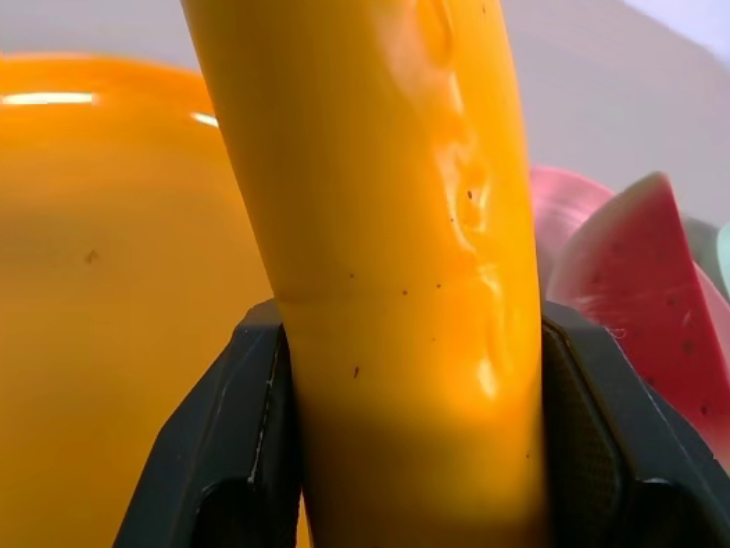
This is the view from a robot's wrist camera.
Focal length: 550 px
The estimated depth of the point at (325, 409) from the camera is 67 mm.
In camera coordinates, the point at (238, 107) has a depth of 62 mm.
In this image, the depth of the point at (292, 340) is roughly 69 mm.
